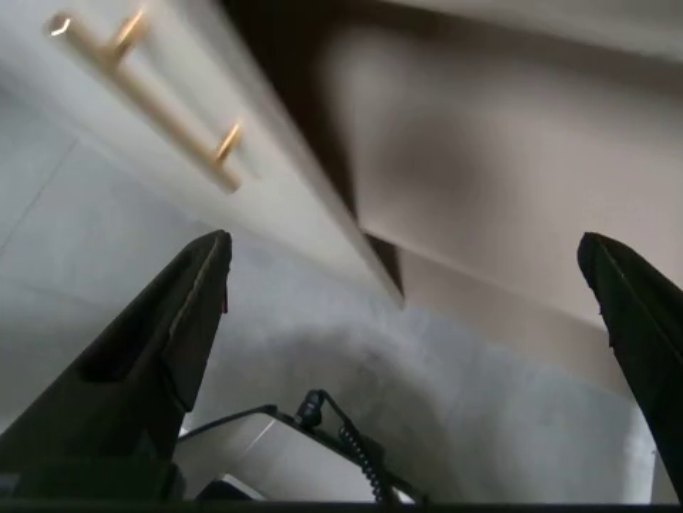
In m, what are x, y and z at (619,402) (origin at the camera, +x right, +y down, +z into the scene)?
(0.441, 0.232, 0.708)

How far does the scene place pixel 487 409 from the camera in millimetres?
759

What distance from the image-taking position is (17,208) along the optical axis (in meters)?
0.62

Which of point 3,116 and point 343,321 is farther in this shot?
point 343,321

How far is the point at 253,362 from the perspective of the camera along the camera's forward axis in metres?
0.91

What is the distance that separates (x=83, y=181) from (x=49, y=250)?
11.0 centimetres

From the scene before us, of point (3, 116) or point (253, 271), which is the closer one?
point (3, 116)

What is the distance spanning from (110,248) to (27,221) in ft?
0.48

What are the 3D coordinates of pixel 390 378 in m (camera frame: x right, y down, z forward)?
(0.088, 0.215, 0.822)

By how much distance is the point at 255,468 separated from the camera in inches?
23.15

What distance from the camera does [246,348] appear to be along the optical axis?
0.92 metres

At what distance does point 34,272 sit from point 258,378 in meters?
0.40

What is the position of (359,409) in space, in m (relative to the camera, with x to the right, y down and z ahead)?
(0.032, 0.270, 0.824)

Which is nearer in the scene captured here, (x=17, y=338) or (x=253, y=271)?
(x=17, y=338)

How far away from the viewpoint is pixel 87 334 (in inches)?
31.72

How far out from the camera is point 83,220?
713mm

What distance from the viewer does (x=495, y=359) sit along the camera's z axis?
778 mm

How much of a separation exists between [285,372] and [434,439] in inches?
11.71

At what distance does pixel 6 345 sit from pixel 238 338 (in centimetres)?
36.6

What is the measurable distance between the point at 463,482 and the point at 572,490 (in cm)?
16.6

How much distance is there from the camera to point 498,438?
2.438 ft
